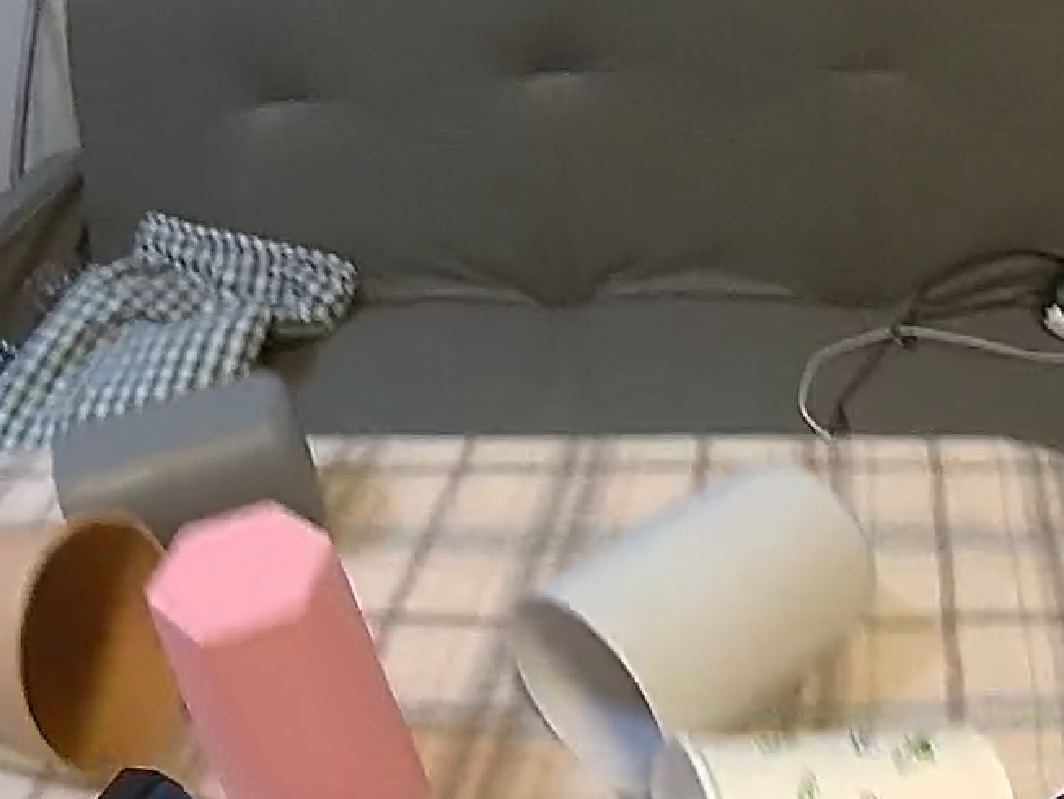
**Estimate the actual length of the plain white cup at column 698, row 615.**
11.6 cm.

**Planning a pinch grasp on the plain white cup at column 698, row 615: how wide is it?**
6.4 cm.

